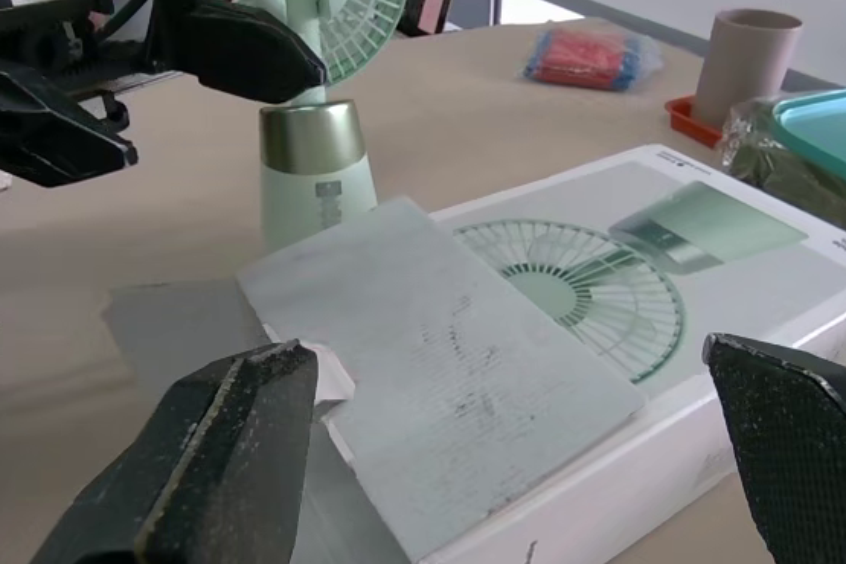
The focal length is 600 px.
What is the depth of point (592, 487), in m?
0.174
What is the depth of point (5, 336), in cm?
32.8
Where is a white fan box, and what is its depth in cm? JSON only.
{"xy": [456, 514], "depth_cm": 15.2}
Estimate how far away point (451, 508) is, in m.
0.153
